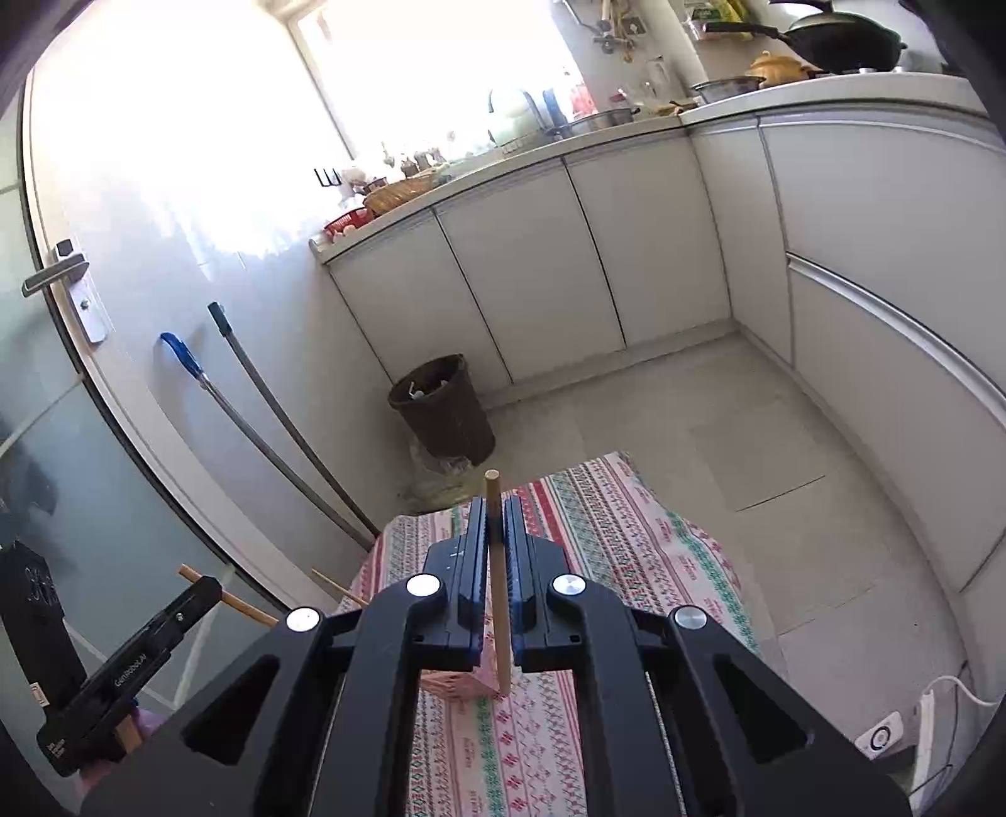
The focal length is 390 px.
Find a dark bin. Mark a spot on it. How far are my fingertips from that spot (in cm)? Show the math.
Where the fingertips would meet: at (499, 522), depth ~ 12.9 cm
Dark bin: at (448, 421), depth ~ 106.6 cm
Forward = object depth - fingertip depth = 106.6 - 12.9 = 93.7 cm
Right of the fingertips ~ -13.2 cm
Down from the fingertips ~ -2.1 cm
Total distance = sqrt(forward**2 + right**2 + down**2) = sqrt(93.7**2 + (-13.2)**2 + (-2.1)**2) = 94.6 cm
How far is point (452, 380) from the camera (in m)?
1.022
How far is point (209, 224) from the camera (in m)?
0.637
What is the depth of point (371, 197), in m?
1.059
